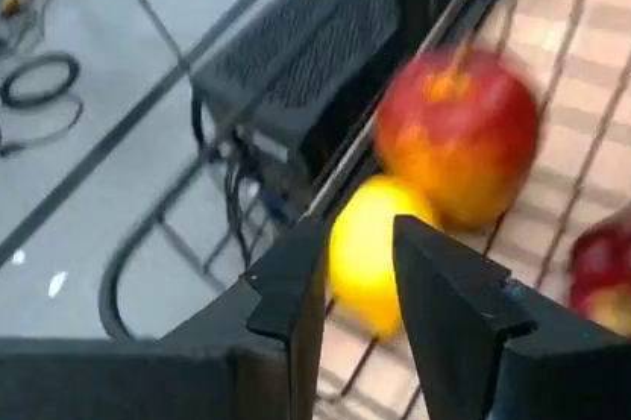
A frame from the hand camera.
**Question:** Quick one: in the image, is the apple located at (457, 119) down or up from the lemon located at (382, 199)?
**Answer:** up

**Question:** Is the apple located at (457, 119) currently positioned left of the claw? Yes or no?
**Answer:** no

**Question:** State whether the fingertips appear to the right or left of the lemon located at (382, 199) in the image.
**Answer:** left

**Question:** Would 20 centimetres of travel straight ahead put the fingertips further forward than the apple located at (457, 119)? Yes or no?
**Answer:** yes

